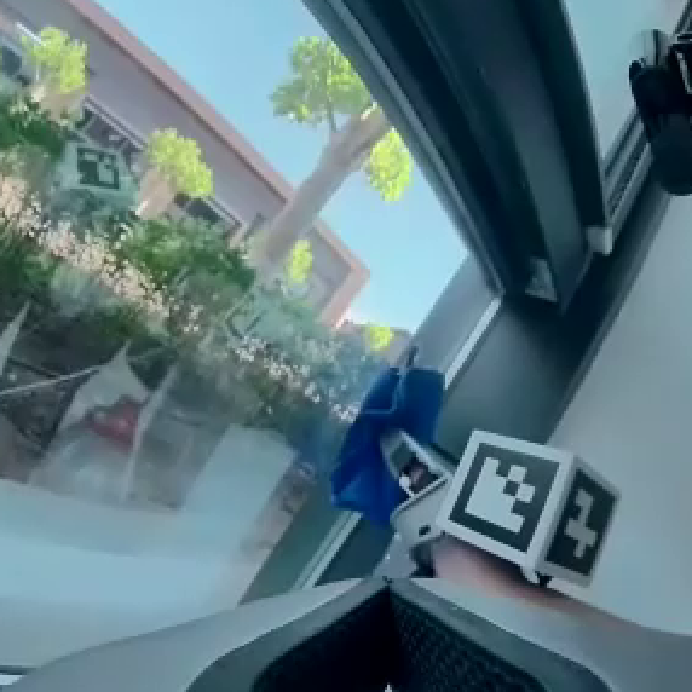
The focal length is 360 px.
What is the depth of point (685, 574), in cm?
24.5
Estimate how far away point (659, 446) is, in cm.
29.1
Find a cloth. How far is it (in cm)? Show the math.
Pixel: (376, 436)
Endpoints: (353, 512), (425, 369)
Size in the image = sqrt((425 - 353)**2 + (512 - 369)**2) = 160 px
True size ~ 14.5 cm
Distance = focal length * true size / size in the image = 360 * 14.5 / 160 = 32.6 cm
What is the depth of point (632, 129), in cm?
34.7
